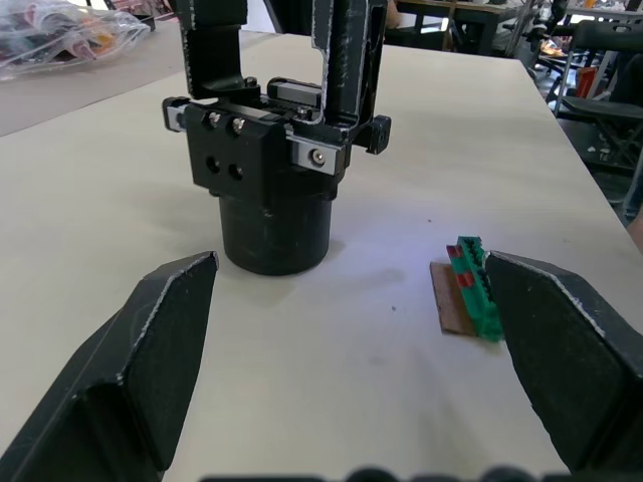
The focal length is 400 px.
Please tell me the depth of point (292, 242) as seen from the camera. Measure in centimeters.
about 15.3 cm

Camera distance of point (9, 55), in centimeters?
about 37.2 cm

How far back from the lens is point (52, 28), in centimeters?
about 40.8 cm

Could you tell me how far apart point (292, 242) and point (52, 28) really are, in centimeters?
about 43.1 cm

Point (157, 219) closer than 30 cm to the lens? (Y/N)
Y

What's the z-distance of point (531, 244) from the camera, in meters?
about 0.195 m

